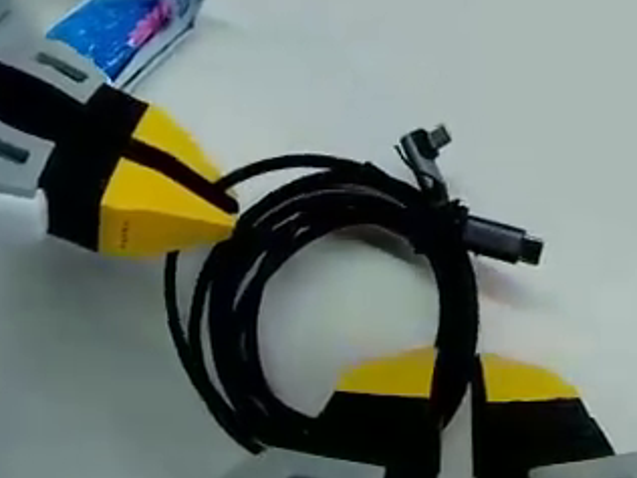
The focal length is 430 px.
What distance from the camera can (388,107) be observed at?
170mm

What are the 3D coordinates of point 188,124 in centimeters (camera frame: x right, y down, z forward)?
(-6.7, -5.3, 20.1)

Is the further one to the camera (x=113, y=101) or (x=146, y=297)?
(x=146, y=297)

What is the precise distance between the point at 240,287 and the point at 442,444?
86mm

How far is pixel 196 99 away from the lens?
20.6 centimetres

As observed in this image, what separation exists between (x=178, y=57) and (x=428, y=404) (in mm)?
224

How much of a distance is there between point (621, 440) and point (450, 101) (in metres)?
0.147

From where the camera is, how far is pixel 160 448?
0.150 metres

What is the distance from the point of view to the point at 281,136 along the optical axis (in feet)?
0.594

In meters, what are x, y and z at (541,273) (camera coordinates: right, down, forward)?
(0.074, 0.014, 0.129)

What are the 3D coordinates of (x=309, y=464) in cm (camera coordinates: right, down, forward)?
(-0.4, 3.8, 6.6)

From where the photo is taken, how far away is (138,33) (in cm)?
22.7

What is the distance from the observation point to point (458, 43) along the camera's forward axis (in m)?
0.172

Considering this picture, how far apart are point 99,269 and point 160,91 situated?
100mm

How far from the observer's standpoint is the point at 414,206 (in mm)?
135

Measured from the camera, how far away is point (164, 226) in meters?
0.129

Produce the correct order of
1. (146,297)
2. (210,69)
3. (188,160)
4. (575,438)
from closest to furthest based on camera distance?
1. (575,438)
2. (188,160)
3. (146,297)
4. (210,69)

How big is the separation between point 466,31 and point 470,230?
109 mm

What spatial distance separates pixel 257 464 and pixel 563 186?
0.136 metres

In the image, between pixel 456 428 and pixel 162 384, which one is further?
pixel 162 384

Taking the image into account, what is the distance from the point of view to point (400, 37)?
0.183 m

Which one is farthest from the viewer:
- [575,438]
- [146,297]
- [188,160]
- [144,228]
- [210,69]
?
[210,69]

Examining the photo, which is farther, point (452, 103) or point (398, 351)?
point (452, 103)
